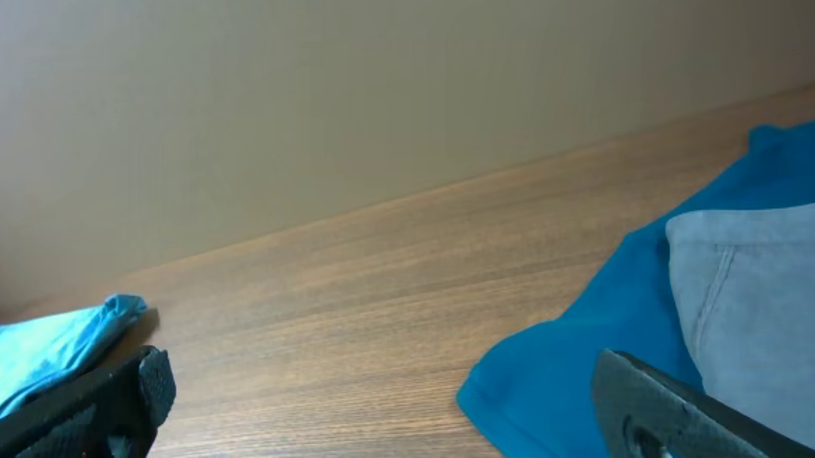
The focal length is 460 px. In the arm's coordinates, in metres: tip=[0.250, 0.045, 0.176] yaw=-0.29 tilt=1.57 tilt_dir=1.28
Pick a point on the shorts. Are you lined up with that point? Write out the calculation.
Shorts: at (767, 289)
Where the gripper would land if it went straight down: below the picture
Error right in the picture ≈ 0.175 m
Error up in the picture ≈ 0.142 m
Picture right, in the arm's axes = (cos(yaw), sin(yaw)) = (cos(-0.29), sin(-0.29)) = (0.958, -0.286)
Picture up, in the arm's axes = (-sin(yaw), cos(yaw)) = (0.286, 0.958)
Move = error right · picture right + error up · picture up = 0.175 · (0.958, -0.286) + 0.142 · (0.286, 0.958) = (0.208, 0.086) m
Target = tip + move = (0.250, 0.045) + (0.208, 0.086) = (0.458, 0.131) m
Length of the move = √(0.208² + 0.086²) = 0.225 m
Lined up (within 0.02 m)? 0.225 ≥ 0.02, so no
